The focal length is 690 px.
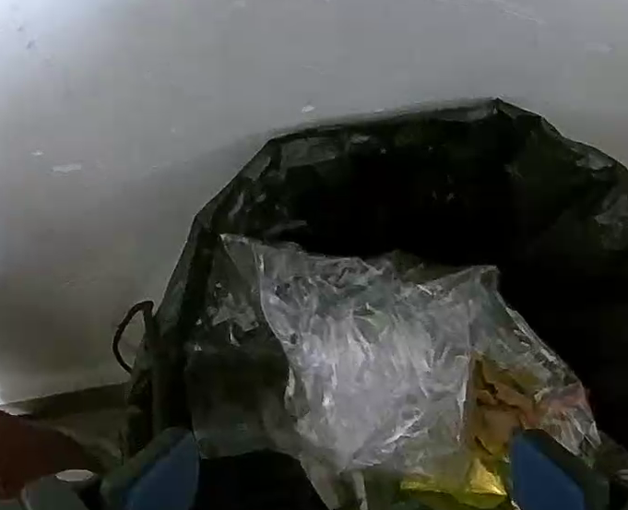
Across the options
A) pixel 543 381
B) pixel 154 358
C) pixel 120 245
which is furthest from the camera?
pixel 120 245

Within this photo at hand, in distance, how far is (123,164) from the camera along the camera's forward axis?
12.81 inches

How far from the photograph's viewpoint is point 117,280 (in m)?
0.443

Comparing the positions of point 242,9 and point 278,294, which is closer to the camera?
point 242,9

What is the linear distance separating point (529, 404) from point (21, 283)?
0.316 meters

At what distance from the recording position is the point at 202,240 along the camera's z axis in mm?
297

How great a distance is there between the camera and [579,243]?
35.0 centimetres

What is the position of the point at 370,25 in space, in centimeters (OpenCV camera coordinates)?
(2.2, -9.3, 26.8)

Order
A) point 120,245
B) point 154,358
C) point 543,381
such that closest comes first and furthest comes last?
point 154,358 → point 543,381 → point 120,245

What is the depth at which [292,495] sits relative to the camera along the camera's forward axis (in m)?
0.348

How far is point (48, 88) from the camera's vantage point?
0.264m

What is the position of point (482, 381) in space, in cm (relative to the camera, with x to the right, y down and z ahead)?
(7.7, 5.8, 30.9)

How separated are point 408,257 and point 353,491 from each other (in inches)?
4.89

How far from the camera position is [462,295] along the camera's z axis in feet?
1.067

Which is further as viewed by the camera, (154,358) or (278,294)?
(278,294)

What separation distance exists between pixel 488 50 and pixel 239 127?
120mm

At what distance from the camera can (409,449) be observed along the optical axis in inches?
11.99

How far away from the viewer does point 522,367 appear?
0.317 metres

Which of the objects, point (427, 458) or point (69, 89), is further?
point (427, 458)

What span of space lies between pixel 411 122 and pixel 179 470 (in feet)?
0.771

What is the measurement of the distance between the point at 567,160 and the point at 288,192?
0.144 meters

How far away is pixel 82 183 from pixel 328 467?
18.7 centimetres

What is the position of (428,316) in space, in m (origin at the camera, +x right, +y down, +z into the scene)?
(0.053, 0.028, 0.317)
